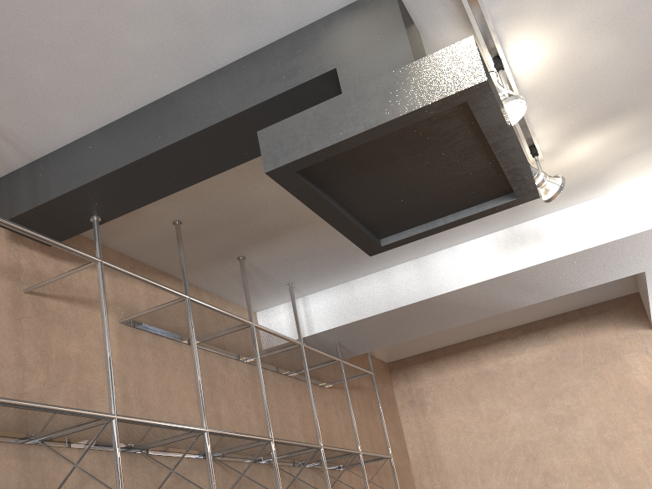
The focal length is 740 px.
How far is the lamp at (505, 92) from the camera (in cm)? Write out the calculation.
Edge pixels: (494, 55), (520, 119)
Actual size ≈ 23.2 cm
Size in the image = √((520 - 494)² + (119 - 55)²) = 69 px
Depth = focal length × actual size / size in the image = 740 × 23.2 / 69 = 248.8 cm
